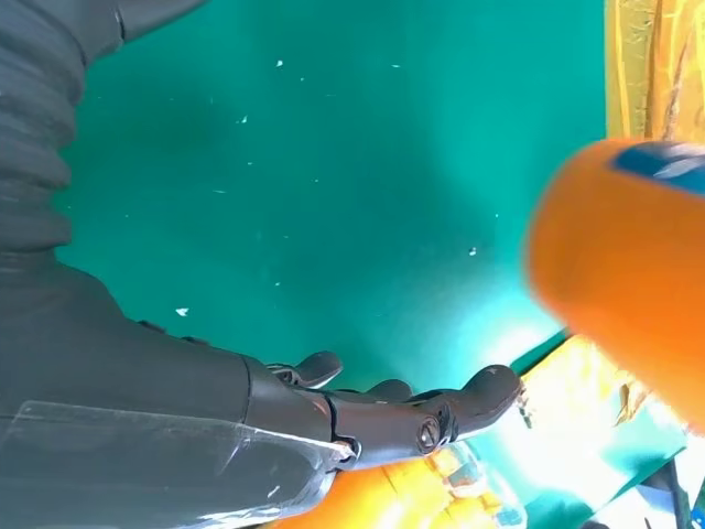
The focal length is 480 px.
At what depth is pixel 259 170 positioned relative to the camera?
0.667 feet

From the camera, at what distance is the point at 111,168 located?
0.18 meters

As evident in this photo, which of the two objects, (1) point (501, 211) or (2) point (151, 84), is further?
(1) point (501, 211)

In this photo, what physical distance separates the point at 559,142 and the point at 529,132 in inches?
0.91

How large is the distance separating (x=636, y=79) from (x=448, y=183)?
0.405ft

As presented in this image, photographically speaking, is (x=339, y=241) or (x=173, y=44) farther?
(x=339, y=241)

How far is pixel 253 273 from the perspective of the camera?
228 mm

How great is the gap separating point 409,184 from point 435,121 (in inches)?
1.27

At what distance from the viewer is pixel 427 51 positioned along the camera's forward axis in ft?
0.66

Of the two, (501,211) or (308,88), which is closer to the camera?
(308,88)

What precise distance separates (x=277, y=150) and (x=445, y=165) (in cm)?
8.5

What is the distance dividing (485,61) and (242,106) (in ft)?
0.36

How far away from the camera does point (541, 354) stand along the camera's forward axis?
1.179 ft

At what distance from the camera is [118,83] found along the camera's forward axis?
17.0 centimetres

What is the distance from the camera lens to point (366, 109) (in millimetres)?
206

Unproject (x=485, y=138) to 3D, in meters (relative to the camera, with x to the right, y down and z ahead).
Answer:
(0.067, -0.064, 0.235)

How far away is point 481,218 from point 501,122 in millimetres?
54

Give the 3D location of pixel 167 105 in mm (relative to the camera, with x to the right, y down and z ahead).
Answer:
(-66, -58, 179)

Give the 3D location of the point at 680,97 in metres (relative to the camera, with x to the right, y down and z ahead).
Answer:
(0.193, -0.099, 0.262)

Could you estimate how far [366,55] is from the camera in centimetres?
19.4

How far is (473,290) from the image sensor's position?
0.952ft
